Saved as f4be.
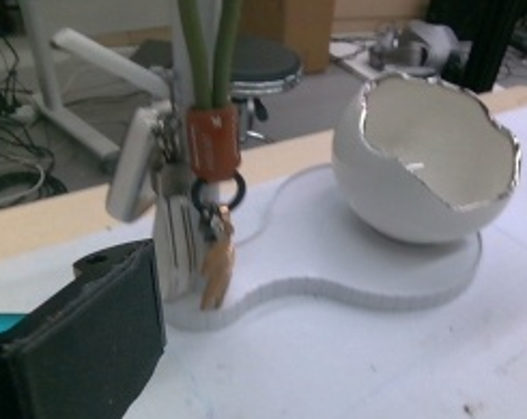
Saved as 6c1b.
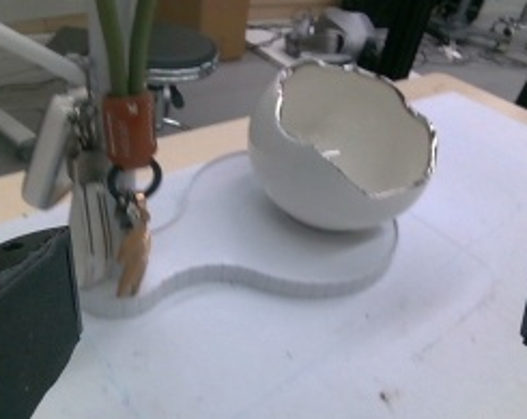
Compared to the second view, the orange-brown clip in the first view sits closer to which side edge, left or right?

right

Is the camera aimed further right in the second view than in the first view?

yes

